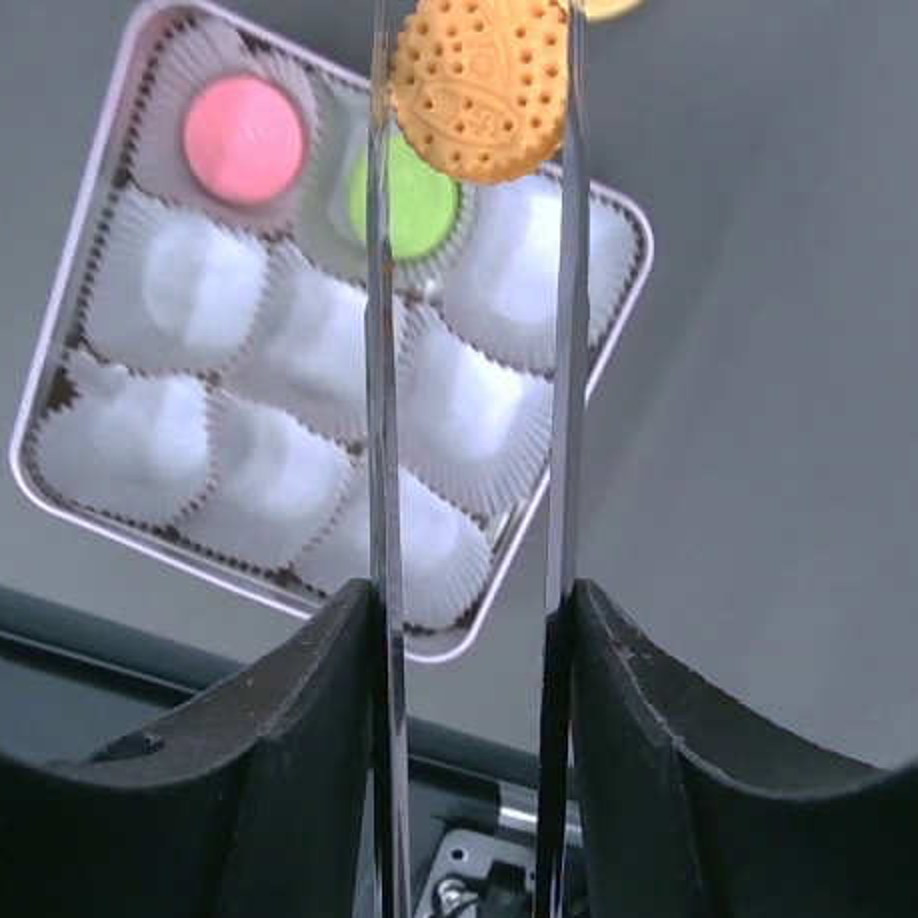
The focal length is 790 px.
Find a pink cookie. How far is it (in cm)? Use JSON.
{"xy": [243, 131], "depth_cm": 28.9}
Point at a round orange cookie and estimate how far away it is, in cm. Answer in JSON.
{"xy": [479, 65], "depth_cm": 18.3}
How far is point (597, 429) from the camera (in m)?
0.331
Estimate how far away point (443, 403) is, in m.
0.292
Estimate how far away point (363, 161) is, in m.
0.281
